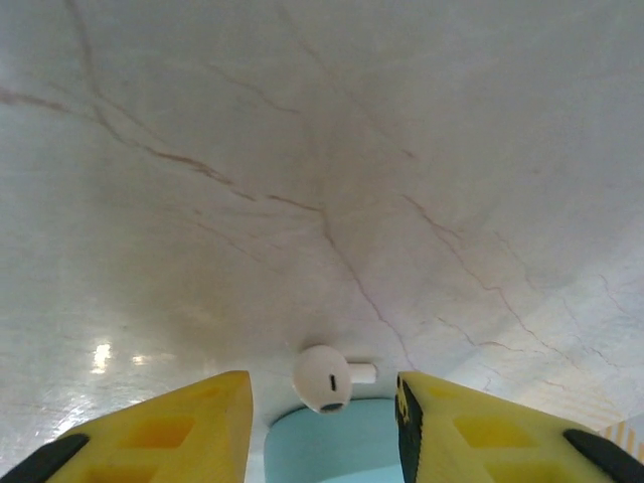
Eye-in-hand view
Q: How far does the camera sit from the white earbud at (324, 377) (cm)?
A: 9.0
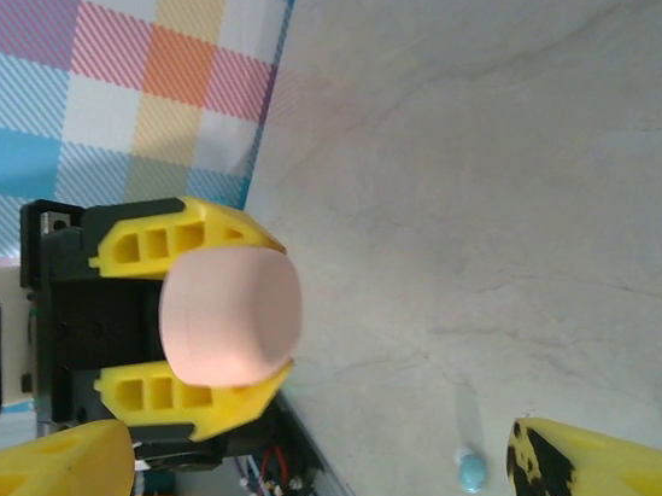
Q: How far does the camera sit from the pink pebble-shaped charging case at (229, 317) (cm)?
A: 12.4
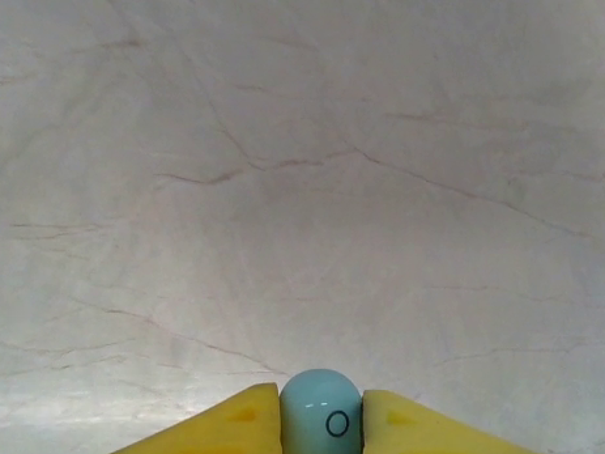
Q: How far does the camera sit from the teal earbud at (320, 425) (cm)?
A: 8.1
